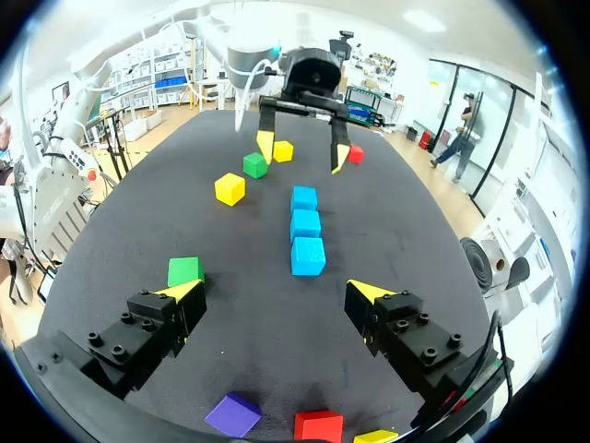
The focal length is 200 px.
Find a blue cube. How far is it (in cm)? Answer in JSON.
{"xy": [308, 256], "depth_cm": 18.6}
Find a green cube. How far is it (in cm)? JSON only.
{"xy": [254, 163], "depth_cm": 30.0}
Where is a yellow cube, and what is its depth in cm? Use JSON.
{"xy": [230, 186], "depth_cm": 24.8}
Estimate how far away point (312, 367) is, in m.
0.131
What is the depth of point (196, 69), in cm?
306.8
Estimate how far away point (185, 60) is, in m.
2.728
